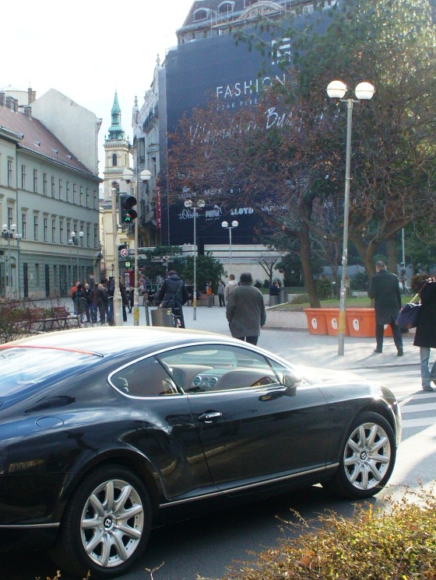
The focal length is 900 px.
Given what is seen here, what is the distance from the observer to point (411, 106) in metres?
31.0

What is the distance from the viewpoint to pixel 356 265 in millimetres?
78265

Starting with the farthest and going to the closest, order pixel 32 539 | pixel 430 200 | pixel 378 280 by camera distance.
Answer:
1. pixel 430 200
2. pixel 378 280
3. pixel 32 539

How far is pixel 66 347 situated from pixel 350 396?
231 cm

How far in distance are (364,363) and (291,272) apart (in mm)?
57558

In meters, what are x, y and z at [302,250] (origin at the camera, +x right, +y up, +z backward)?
(3.36, 1.57, -36.17)

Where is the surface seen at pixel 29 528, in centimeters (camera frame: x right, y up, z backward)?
(-102, -130, -484)

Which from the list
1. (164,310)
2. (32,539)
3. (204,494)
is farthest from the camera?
(164,310)

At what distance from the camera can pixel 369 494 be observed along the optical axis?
7.10m

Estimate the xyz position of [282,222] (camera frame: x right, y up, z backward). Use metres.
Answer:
(2.85, 3.00, -40.40)

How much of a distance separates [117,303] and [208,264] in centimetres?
4615

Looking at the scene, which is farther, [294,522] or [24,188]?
[24,188]

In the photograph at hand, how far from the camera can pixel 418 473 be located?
7932 mm

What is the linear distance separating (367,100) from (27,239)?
4985cm

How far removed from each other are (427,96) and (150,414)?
2707 centimetres

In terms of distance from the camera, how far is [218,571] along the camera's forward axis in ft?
17.3

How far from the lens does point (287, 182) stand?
113 ft

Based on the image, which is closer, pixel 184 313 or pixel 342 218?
pixel 342 218

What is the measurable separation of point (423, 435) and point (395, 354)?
1117 cm

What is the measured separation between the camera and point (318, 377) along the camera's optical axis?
23.4 feet

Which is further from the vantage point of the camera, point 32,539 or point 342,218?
point 342,218

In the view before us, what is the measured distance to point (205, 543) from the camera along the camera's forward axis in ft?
19.5

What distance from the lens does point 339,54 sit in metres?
31.1
